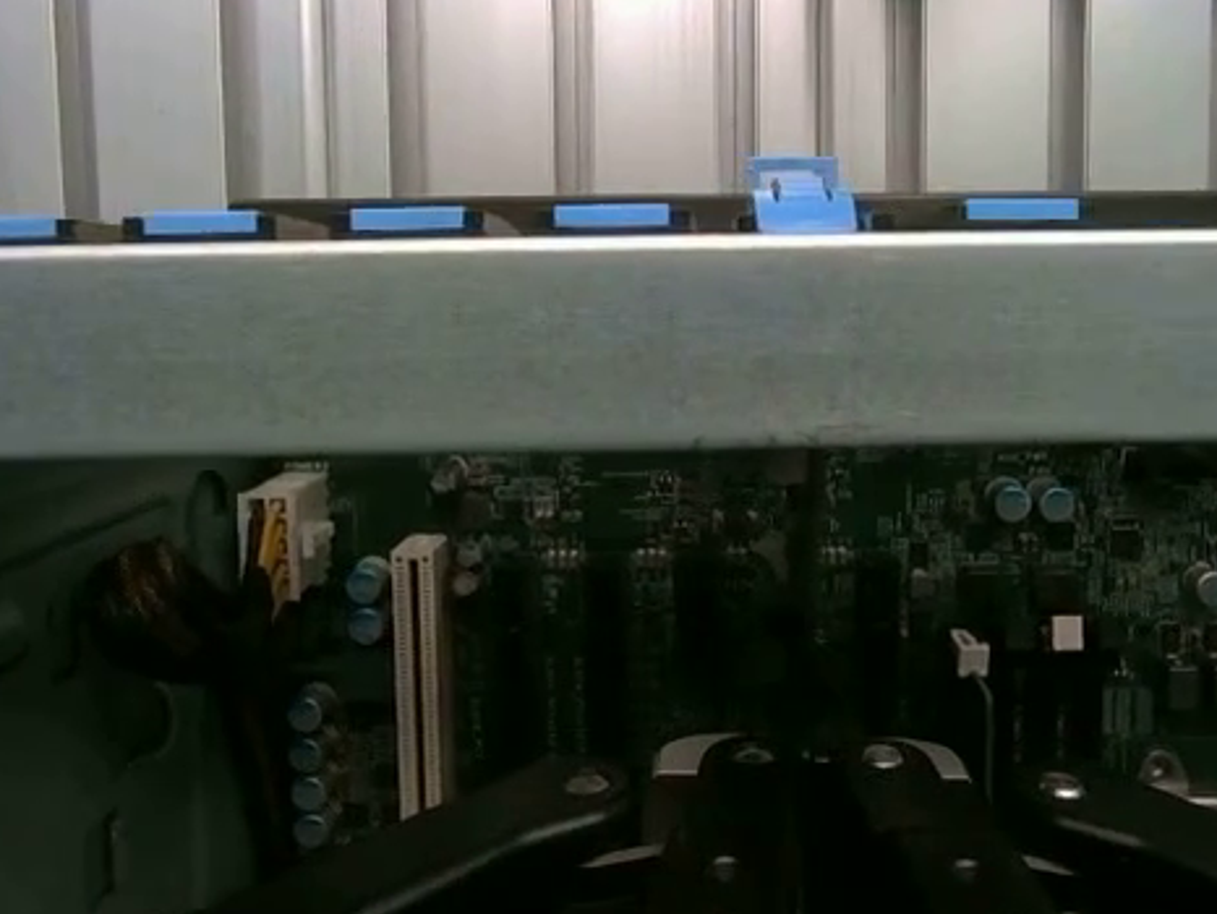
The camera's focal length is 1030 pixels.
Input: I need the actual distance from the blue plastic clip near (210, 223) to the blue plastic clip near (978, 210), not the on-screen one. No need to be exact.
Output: A straight line from the blue plastic clip near (210, 223) to the blue plastic clip near (978, 210) would be 8 centimeters long.
